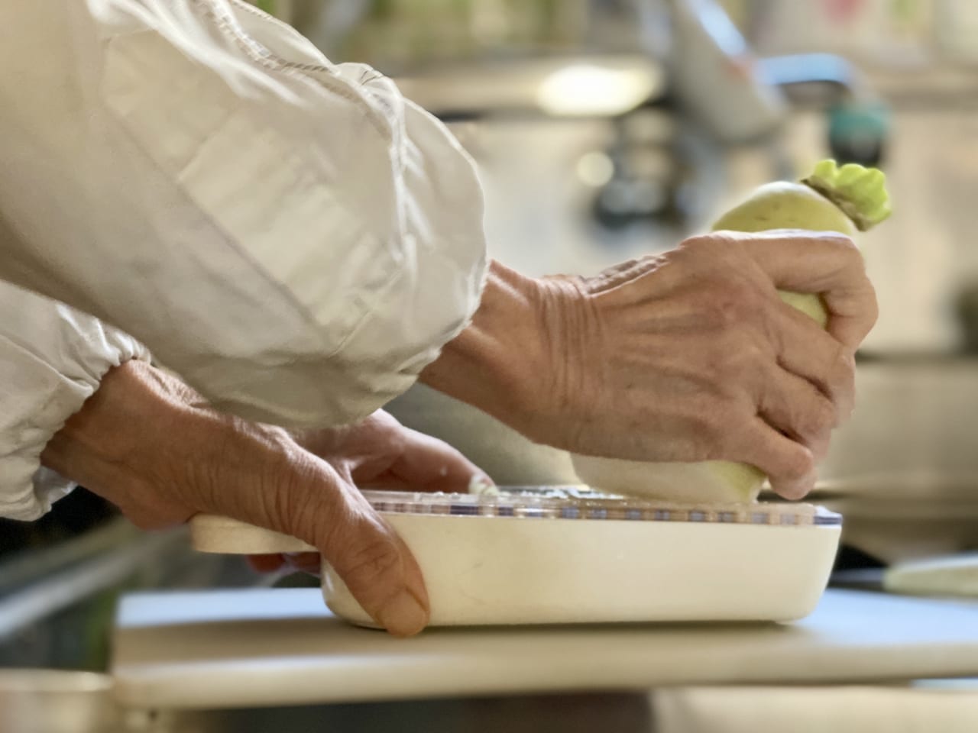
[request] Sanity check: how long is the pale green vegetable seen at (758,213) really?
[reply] approx. 15.9 cm
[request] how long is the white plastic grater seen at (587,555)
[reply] approx. 24.3 cm
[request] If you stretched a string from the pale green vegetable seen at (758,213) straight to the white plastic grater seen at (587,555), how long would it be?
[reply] approx. 16.5 cm
